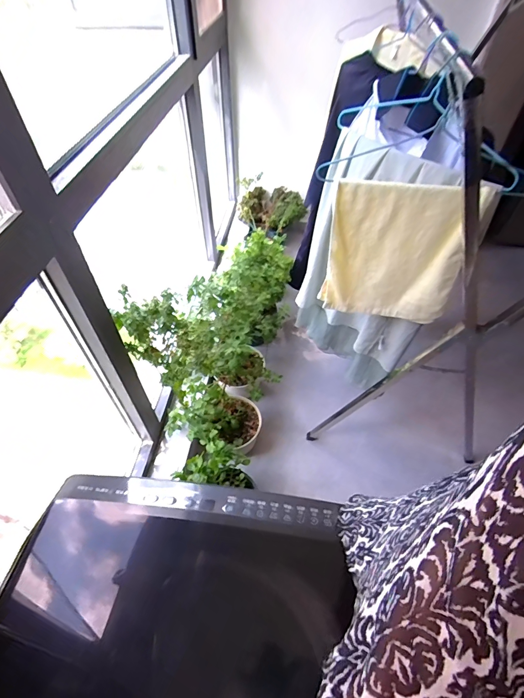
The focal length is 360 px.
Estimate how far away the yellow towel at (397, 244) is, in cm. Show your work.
Edge pixels: (331, 223), (489, 222)
Physical size ≈ 37.4 cm
Size in pixels = √((489 − 331)² + (223 − 222)²) = 158 px
Depth = focal length × physical size / size in pixels = 360 × 37.4 / 158 = 85.2 cm
